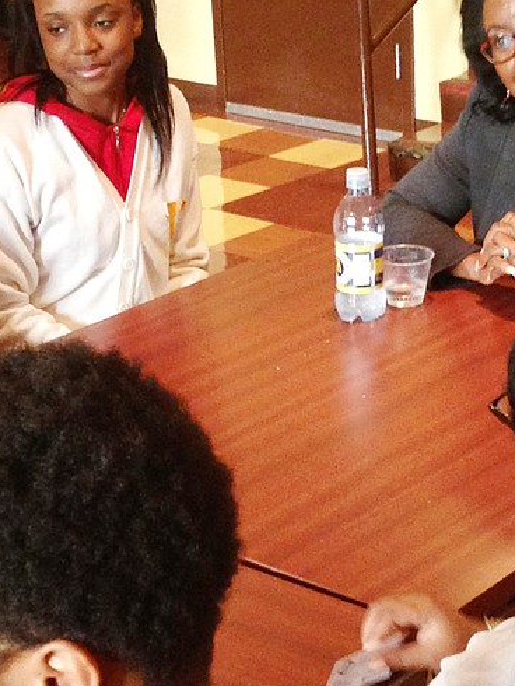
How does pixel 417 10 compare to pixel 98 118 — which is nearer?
pixel 98 118

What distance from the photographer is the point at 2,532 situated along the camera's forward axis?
88 centimetres

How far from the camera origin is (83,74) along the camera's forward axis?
8.79 feet

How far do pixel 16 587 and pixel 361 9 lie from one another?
393 cm

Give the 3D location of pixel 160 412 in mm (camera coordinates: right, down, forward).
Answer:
(-63, 45, 968)

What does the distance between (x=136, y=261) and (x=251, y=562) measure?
48.2 inches

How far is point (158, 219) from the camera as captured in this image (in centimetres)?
283

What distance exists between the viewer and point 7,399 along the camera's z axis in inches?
36.4

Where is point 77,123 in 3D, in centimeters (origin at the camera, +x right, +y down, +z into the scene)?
(-32, -39, 269)

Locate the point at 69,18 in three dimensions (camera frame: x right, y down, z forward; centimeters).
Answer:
(-33, -58, 266)

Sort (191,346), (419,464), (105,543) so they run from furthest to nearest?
(191,346), (419,464), (105,543)

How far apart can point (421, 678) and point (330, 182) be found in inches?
160

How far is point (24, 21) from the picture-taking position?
107 inches

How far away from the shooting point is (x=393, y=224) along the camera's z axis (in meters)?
2.50

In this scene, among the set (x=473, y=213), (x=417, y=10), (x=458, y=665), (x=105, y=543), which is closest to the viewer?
(x=105, y=543)

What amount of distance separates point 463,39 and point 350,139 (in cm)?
355

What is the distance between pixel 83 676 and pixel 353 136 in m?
5.25

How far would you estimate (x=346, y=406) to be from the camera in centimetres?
197

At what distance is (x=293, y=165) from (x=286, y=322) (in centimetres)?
348

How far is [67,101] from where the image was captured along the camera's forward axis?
273 centimetres

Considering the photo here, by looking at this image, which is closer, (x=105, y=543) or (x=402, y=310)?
(x=105, y=543)

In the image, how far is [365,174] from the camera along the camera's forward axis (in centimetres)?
230

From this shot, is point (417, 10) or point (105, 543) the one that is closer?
point (105, 543)
